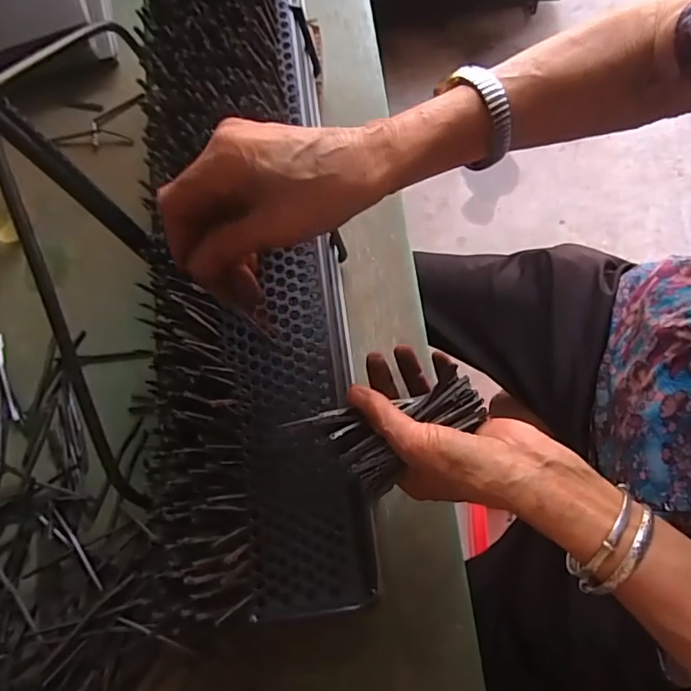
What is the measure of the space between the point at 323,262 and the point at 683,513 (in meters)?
0.32

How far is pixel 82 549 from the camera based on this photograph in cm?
46.7

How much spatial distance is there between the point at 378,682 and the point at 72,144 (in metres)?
0.62

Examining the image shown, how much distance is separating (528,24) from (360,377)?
1.37m

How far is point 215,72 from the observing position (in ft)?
1.52

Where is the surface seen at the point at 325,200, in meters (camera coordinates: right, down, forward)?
(-0.009, -0.078, 0.300)

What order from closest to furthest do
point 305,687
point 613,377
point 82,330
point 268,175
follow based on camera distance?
point 268,175, point 305,687, point 613,377, point 82,330

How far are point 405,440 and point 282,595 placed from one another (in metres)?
0.15

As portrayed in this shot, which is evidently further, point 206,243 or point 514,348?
point 514,348

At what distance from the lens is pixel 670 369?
0.35 metres

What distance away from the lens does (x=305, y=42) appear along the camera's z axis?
0.57 metres

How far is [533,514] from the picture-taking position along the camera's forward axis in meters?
0.28

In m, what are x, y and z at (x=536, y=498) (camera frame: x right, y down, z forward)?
(0.107, 0.085, 0.275)

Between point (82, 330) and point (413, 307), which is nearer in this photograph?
point (413, 307)

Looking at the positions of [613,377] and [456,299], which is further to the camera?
[456,299]

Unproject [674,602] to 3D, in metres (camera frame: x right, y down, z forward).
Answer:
(0.176, 0.137, 0.250)

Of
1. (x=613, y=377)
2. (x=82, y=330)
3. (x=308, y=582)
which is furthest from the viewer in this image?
(x=82, y=330)

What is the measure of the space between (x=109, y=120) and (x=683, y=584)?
694mm

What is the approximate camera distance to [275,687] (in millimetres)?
397

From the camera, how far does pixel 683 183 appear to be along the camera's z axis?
3.704 ft

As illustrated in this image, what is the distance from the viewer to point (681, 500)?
326 mm

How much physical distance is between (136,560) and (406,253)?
0.37 m

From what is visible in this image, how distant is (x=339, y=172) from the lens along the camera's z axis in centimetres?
29.6
